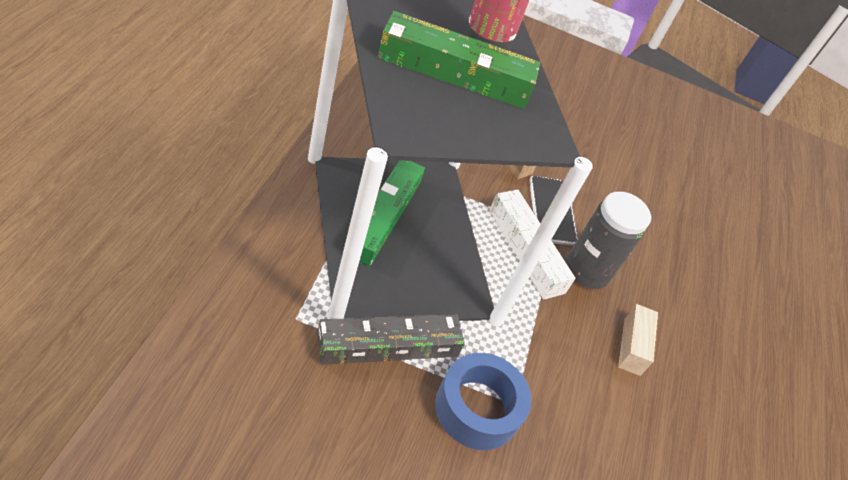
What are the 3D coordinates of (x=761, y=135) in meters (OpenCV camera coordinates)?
(0.706, -0.219, 1.536)

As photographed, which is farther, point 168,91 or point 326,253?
point 168,91

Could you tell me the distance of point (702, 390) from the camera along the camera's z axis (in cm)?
107.7

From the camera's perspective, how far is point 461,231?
1156 mm

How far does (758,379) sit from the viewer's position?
3.660 feet

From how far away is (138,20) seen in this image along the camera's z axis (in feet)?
8.076

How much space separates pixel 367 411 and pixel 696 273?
2.058 feet

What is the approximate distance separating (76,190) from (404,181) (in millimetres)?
1221

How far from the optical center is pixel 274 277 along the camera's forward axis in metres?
1.027

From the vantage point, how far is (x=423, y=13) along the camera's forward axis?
0.943 meters

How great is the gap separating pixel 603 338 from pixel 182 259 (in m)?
1.212

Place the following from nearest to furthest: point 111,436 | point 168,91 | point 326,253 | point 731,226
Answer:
point 111,436 < point 326,253 < point 731,226 < point 168,91

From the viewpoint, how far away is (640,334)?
3.490 feet

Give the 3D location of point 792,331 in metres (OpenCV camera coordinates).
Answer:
(0.600, 0.149, 1.196)

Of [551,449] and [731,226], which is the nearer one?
[551,449]

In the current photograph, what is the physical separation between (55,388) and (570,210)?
1.186 metres

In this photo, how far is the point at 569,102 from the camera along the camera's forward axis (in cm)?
145.1
